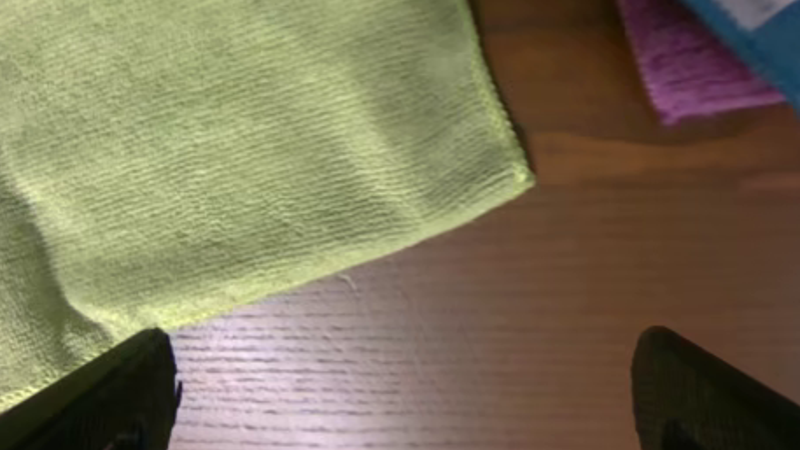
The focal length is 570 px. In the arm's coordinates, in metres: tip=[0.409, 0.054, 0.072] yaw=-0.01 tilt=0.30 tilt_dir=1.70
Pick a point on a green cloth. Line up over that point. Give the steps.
Green cloth: at (174, 116)
Spot straight below the gripper: (408, 251)
Gap right in the image: about -0.071 m
Gap up in the image: about 0.040 m
Image right, in the arm's axes = (cos(yaw), sin(yaw)) = (cos(-0.01), sin(-0.01)) = (1.000, -0.010)
Image up, in the arm's axes = (-sin(yaw), cos(yaw)) = (0.010, 1.000)
Move = gap right * image right + gap up * image up = -0.071 * (1.000, -0.010) + 0.040 * (0.010, 1.000) = (-0.071, 0.041) m
Target = tip + move = (0.409, 0.054) + (-0.071, 0.041) = (0.338, 0.095) m
Length of the move = sqrt((-0.071)^2 + 0.041^2) = 0.082 m
Lined up already (within 0.02 m)? 0.082 >= 0.02, so no
